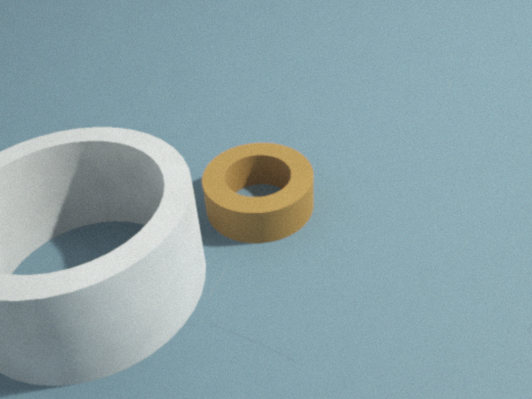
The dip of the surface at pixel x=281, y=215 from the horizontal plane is 90°.
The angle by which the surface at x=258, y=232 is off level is 90°.
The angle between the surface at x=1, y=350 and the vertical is 0°.
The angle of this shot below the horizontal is 41°.
